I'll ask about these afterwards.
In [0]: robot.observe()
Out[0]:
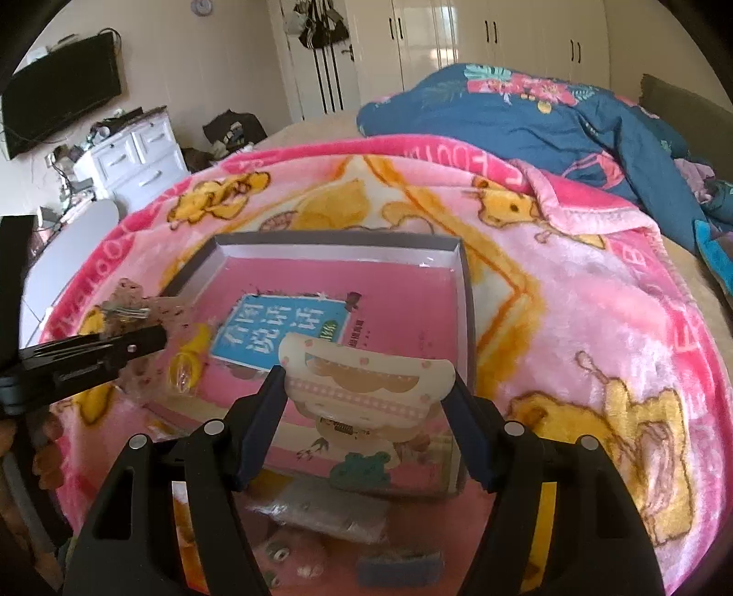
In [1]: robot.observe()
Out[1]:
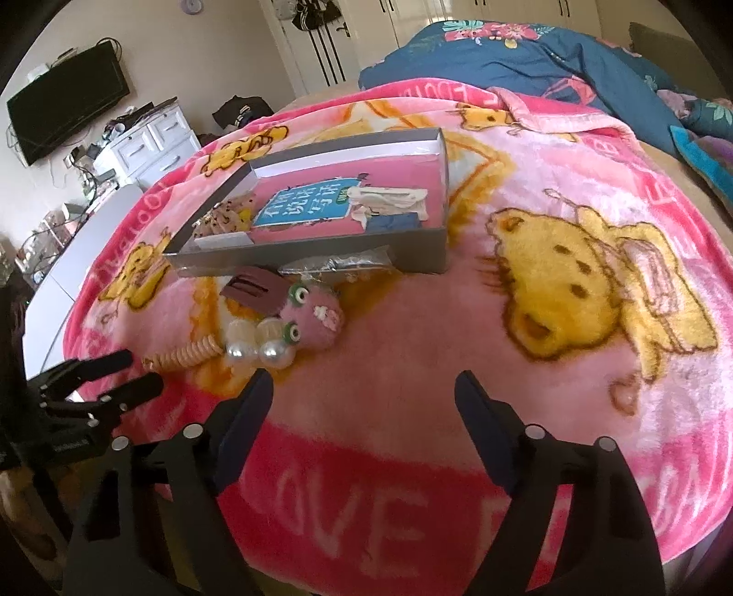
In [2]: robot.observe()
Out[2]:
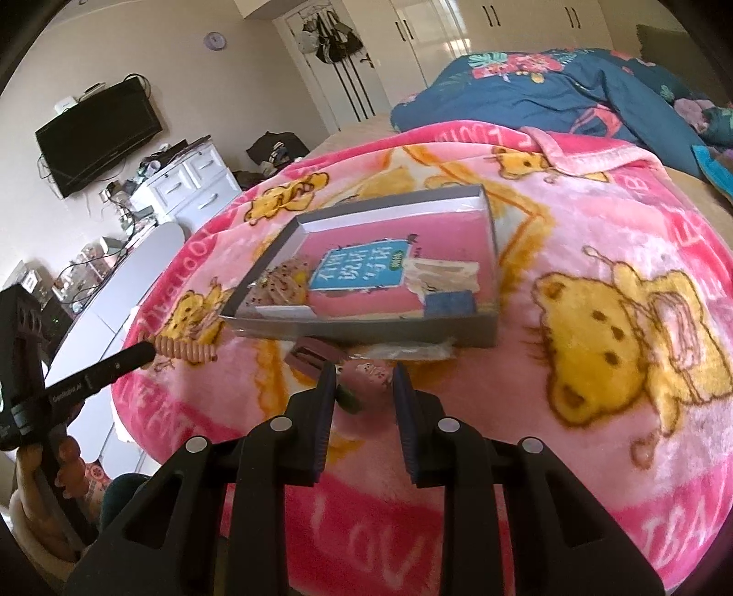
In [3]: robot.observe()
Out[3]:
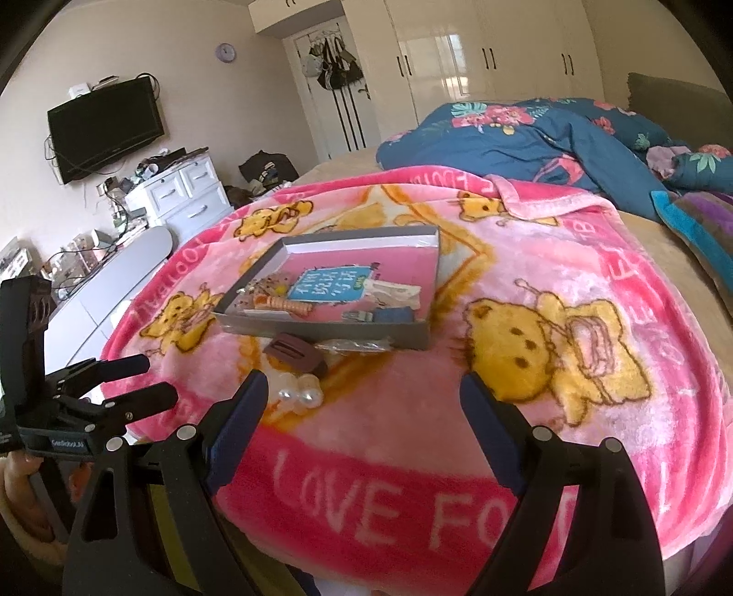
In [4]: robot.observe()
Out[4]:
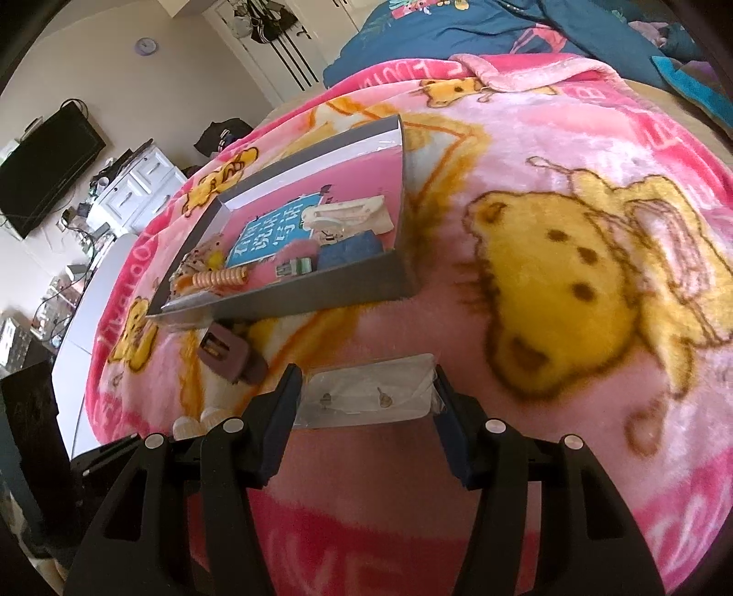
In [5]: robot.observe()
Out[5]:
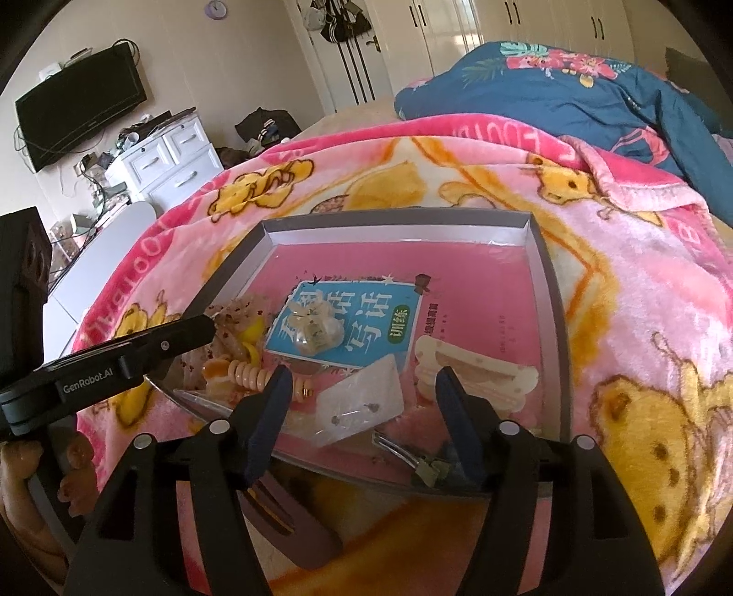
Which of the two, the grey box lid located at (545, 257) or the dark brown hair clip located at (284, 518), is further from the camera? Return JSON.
{"estimate": "grey box lid"}
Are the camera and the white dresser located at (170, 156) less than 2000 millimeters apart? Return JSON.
{"estimate": true}
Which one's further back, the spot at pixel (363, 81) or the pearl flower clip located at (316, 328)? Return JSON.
{"estimate": "spot at pixel (363, 81)"}
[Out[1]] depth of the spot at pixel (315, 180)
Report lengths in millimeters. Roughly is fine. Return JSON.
{"estimate_mm": 346}
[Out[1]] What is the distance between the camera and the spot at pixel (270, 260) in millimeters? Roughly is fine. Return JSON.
{"estimate_mm": 223}
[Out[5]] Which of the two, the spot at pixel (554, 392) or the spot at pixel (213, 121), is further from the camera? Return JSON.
{"estimate": "spot at pixel (213, 121)"}
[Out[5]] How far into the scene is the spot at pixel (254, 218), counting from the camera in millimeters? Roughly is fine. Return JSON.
{"estimate_mm": 419}
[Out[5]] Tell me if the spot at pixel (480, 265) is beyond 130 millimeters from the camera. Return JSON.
{"estimate": true}
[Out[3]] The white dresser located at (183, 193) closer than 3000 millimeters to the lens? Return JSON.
{"estimate": true}
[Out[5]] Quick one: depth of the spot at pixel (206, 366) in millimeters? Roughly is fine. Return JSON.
{"estimate_mm": 173}
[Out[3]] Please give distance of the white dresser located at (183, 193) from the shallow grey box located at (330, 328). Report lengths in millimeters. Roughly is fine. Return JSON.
{"estimate_mm": 1538}
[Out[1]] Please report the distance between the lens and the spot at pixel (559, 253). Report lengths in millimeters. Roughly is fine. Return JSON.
{"estimate_mm": 177}
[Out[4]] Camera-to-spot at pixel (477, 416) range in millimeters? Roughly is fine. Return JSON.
{"estimate_mm": 83}
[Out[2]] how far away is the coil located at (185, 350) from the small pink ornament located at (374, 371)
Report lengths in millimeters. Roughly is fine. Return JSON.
{"estimate_mm": 183}
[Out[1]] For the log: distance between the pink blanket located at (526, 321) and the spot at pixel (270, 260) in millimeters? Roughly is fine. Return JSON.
{"estimate_mm": 197}
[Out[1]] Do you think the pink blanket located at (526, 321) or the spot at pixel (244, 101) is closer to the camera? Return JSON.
{"estimate": "pink blanket located at (526, 321)"}
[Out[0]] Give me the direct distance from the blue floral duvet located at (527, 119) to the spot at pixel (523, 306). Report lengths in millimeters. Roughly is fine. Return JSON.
{"estimate_mm": 363}
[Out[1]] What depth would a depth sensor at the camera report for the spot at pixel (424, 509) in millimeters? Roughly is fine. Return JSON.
{"estimate_mm": 104}
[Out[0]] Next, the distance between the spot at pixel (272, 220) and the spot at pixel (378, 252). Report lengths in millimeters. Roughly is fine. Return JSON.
{"estimate_mm": 201}
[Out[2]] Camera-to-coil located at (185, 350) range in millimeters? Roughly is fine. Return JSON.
{"estimate_mm": 207}
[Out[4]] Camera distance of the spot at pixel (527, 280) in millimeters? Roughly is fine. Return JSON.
{"estimate_mm": 136}
